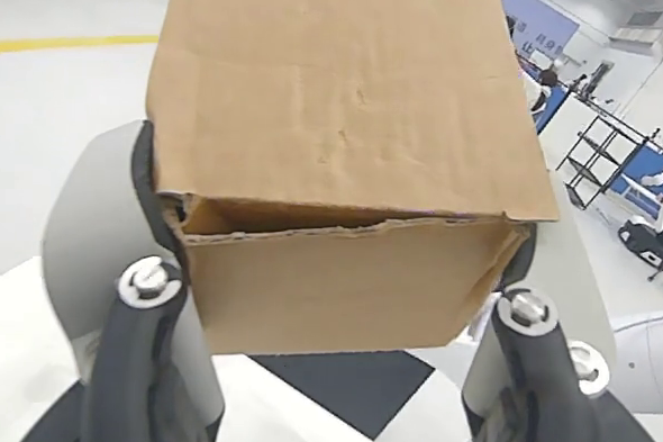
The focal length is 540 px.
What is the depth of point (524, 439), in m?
0.073
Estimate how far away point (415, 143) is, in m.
0.108
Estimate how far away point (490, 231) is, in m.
0.105
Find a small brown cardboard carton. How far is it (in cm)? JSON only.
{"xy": [353, 179], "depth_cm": 10.2}
